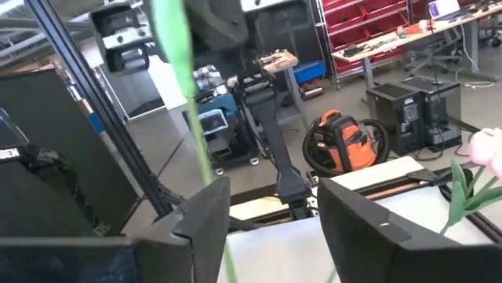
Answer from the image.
Is the statement 'the leaf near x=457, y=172 is to the left of the gripper, as the camera sees it' false or true?
false

If the gripper was sweeping leftward in the camera view to line up with the leaf and stopped now, which describes its error, overshot or stopped short?
overshot

